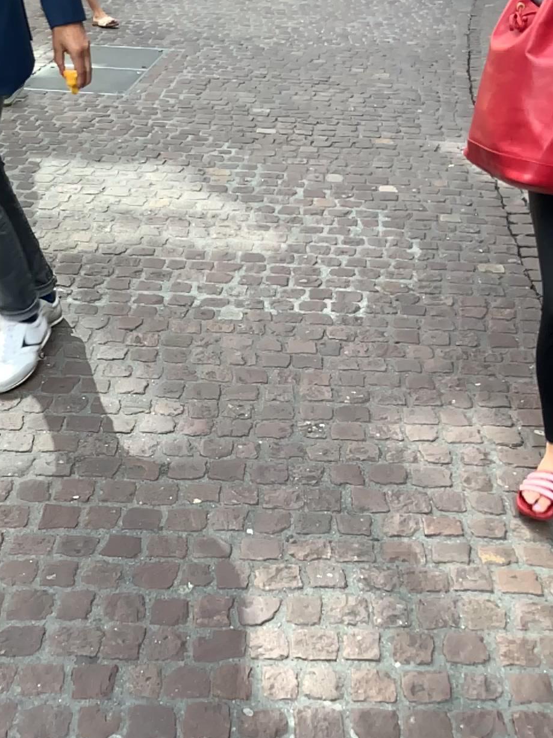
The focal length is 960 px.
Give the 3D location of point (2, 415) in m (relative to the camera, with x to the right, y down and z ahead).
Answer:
(-0.76, 0.13, 2.66)

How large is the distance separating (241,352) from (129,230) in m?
1.10

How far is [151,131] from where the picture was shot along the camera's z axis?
5052 mm

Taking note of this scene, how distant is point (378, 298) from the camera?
340 centimetres

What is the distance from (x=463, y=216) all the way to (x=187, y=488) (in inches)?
86.8

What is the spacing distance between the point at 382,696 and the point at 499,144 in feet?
3.65

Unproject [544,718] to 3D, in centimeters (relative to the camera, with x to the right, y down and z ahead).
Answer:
(51, 66, 178)

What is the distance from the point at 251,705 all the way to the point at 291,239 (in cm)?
235

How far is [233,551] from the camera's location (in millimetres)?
2177

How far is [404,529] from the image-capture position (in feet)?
7.45

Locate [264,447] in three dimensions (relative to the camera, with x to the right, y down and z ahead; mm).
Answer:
(-32, 210, 2561)

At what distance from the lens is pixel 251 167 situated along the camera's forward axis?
4.58 meters

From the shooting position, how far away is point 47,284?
9.89ft

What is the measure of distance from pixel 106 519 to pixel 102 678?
50 cm

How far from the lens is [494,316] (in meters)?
3.30

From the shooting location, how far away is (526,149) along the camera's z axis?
193 cm

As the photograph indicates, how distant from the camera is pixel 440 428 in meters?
2.66
